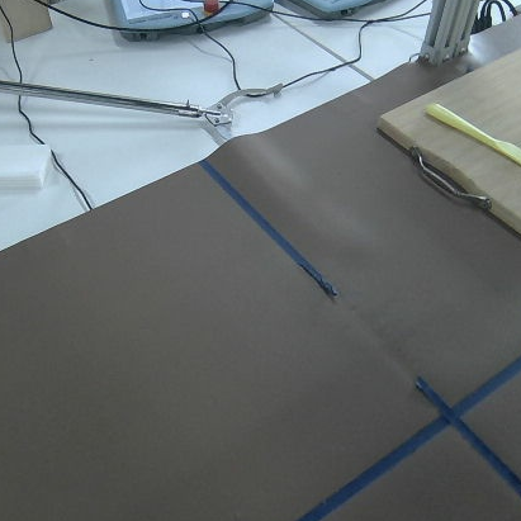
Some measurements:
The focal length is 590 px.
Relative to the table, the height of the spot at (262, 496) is 0.0 inches.
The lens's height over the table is 18.6 inches.
